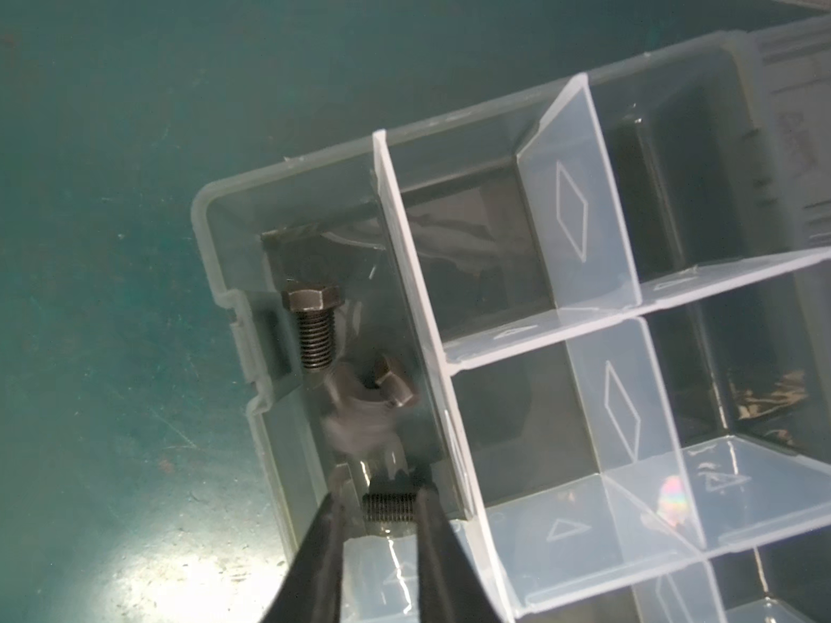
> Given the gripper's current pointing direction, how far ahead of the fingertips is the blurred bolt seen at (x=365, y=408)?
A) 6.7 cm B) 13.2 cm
A) 6.7 cm
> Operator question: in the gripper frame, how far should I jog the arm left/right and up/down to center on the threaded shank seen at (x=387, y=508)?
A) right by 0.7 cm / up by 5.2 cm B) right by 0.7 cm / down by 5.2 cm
B) right by 0.7 cm / down by 5.2 cm
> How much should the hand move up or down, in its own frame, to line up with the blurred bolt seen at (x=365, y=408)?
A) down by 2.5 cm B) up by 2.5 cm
A) down by 2.5 cm
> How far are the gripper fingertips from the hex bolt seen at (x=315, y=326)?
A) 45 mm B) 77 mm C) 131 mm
B) 77 mm
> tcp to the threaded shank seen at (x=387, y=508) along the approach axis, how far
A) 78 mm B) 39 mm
B) 39 mm
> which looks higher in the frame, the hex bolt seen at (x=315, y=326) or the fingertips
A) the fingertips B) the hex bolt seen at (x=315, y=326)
B) the hex bolt seen at (x=315, y=326)
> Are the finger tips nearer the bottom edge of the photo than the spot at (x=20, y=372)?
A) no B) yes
B) yes
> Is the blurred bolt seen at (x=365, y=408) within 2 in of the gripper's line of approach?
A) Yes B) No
A) Yes
